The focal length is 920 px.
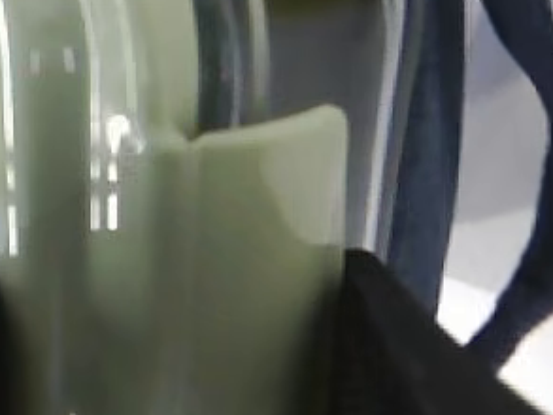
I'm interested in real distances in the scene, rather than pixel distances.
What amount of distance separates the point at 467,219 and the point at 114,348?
0.25 meters

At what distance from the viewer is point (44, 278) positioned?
9.4cm

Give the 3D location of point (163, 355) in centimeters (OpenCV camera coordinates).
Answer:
(-1.1, 1.4, 9.1)

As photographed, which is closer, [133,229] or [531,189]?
[133,229]

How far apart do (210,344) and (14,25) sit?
0.04 m

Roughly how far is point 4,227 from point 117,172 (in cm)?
2.0

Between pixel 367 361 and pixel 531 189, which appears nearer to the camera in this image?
pixel 367 361

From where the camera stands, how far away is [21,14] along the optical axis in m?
0.09

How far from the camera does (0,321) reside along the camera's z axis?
0.10 meters

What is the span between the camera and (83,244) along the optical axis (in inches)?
3.55

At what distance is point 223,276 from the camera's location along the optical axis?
0.09 metres

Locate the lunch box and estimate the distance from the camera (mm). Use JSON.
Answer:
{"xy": [74, 76], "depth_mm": 84}

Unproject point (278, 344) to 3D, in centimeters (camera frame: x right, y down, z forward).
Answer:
(0.0, 1.4, 9.6)

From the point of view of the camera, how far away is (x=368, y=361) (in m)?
0.10

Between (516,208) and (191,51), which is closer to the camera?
(191,51)

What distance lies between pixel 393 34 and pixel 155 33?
0.146ft

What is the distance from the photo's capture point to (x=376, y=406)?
0.10 metres

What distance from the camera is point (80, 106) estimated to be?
85 mm
